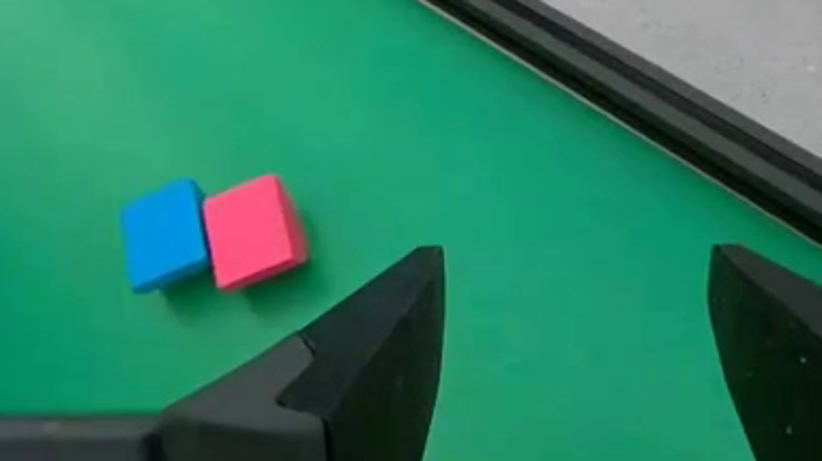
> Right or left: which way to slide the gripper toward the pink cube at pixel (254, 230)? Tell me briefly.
Going by the photo, left.
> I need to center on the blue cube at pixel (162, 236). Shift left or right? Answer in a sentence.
For the blue cube at pixel (162, 236), it's left.
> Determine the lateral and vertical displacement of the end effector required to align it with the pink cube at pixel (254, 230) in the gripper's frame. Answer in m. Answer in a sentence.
Shift 0.104 m to the left and 0.060 m down.
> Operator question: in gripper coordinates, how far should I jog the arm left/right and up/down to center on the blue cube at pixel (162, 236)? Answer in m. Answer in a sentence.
The in-plane displacement from the gripper axis to the blue cube at pixel (162, 236) amounts to 0.142 m to the left and 0.065 m down.
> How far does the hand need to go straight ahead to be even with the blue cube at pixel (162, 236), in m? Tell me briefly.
0.138 m from the fingertips.
